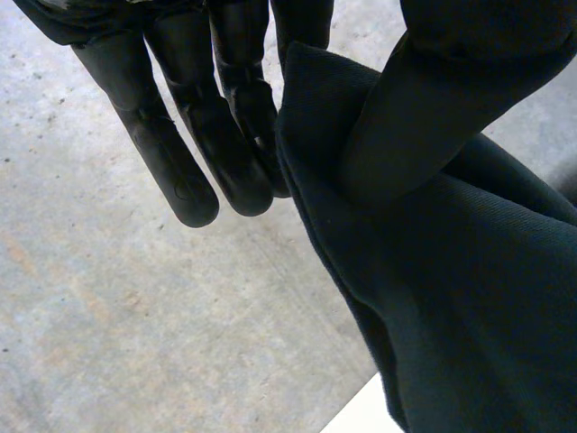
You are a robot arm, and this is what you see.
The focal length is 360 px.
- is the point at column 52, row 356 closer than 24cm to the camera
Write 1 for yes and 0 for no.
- 0
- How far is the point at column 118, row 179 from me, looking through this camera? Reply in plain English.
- The point at column 118, row 179 sits 65.8cm from the camera.
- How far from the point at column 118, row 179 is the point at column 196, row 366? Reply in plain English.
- The point at column 196, row 366 and the point at column 118, row 179 are 37.3cm apart.
